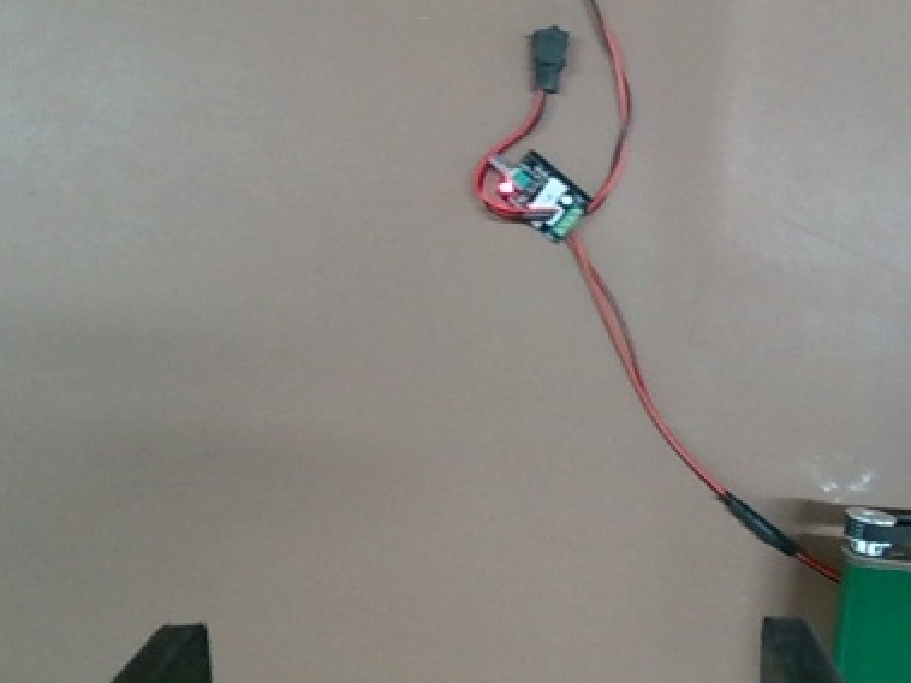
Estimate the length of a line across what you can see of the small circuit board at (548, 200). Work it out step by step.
Physical size ≈ 5.1 cm
Endpoints: (511, 168), (575, 223)
Apparent size = √((575 - 511)² + (223 - 168)²) = 84 px
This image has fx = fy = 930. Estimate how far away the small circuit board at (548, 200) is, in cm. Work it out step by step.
Depth = focal length × physical size / apparent size = 930 × 5.1 / 84 = 56.5 cm
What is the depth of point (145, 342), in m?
0.564
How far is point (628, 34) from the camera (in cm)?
57.1
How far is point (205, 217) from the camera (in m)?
0.563
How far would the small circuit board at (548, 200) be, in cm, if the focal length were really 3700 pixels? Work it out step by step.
Depth = focal length × physical size / apparent size = 3700 × 5.1 / 84 = 224.6 cm
